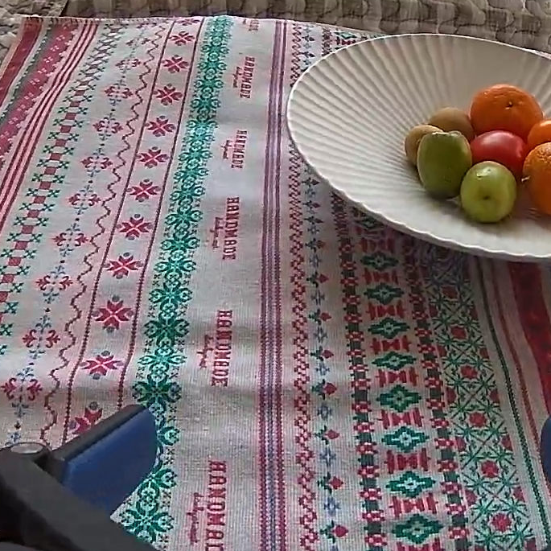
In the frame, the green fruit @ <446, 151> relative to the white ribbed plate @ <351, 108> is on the right.
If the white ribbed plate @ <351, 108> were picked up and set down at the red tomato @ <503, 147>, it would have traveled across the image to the right.
